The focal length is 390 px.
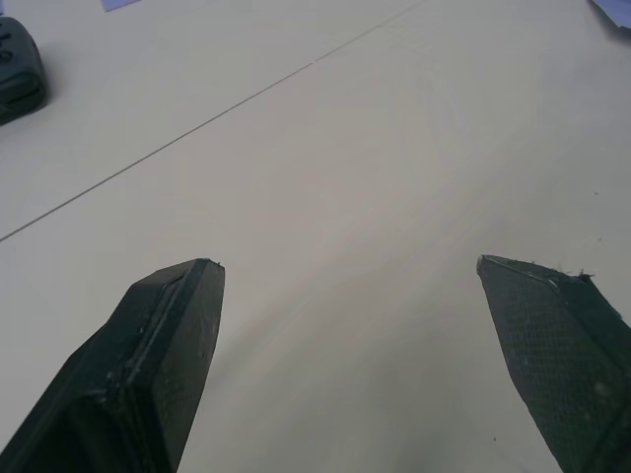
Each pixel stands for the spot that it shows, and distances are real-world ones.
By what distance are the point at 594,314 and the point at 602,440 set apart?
0.063ft

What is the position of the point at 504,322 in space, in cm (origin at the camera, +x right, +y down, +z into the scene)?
(4.4, 2.0, 9.0)

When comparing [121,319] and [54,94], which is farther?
[54,94]

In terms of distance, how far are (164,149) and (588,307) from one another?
251 mm

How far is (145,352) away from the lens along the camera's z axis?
2.30 inches

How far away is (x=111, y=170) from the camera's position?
0.804 ft

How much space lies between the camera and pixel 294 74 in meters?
0.304

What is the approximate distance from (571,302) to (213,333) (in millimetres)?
74

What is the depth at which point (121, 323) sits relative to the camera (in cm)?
6.3

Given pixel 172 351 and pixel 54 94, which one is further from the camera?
pixel 54 94

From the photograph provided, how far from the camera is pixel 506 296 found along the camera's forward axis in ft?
0.288

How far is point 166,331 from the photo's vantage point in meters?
0.063

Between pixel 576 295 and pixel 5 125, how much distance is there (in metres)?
0.364

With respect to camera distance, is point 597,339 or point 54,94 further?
point 54,94

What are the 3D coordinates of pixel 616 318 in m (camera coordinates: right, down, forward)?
(0.050, 0.014, 0.063)

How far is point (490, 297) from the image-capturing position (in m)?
0.097

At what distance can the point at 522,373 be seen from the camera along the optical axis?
0.267 ft

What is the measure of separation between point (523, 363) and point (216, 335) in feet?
0.225

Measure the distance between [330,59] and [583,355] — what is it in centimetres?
30.2

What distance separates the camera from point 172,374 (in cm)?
6.3

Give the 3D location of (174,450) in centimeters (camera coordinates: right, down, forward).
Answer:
(-2.4, 3.6, 6.5)
